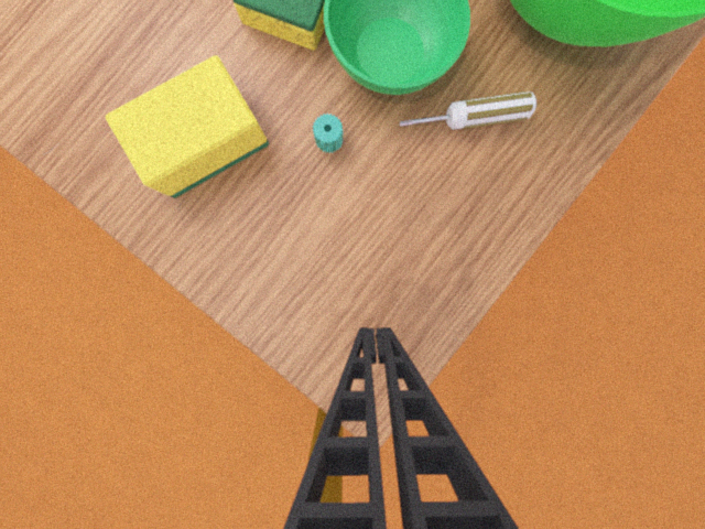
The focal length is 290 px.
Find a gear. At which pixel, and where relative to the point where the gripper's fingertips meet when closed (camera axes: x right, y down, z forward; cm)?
[331,138], offset (-2.6, -12.3, 8.6)

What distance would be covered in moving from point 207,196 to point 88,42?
0.156 metres

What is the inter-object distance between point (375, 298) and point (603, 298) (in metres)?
1.259

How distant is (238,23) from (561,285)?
4.087 ft

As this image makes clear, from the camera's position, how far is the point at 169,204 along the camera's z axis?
0.749 ft

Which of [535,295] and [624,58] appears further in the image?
[535,295]

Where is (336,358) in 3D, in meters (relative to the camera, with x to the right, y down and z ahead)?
(-0.013, 0.074, 0.227)

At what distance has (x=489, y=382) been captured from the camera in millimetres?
1064

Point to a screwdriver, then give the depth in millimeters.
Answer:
(485,111), 218 millimeters

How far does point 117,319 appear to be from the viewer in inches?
40.87

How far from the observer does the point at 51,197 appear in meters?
1.047

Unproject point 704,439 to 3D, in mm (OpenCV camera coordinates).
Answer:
(1304, 647, 1077)

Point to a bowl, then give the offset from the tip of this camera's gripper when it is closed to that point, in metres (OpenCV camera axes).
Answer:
(397, 40), offset (0.026, -0.210, 0.104)

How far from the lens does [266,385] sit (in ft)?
3.423

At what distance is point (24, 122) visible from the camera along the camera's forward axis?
0.228m

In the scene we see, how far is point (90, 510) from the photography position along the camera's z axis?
1.013 metres

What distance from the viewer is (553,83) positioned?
240mm

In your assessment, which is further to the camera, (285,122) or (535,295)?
(535,295)

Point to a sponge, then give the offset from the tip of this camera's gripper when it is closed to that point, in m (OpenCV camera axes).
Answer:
(187,129), offset (-0.121, -0.121, 0.067)

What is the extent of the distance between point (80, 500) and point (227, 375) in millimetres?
658

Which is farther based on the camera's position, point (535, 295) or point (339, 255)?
point (535, 295)
